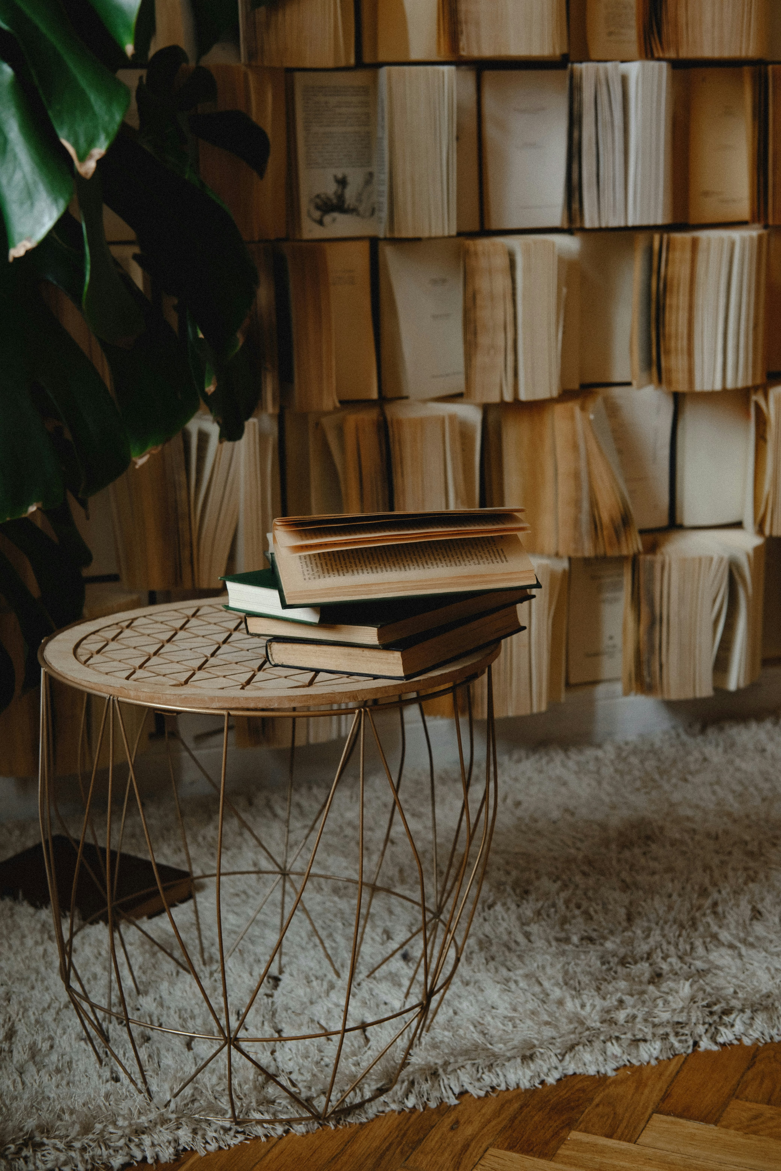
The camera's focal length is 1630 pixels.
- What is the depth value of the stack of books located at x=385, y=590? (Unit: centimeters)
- 125.0 cm
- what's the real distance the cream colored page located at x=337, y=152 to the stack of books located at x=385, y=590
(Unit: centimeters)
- 79.9 cm
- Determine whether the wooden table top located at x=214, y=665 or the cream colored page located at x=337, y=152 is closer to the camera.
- The wooden table top
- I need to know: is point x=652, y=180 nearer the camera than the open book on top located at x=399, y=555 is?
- No
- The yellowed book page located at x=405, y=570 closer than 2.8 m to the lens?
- Yes
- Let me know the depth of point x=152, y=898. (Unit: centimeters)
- 166.4 cm
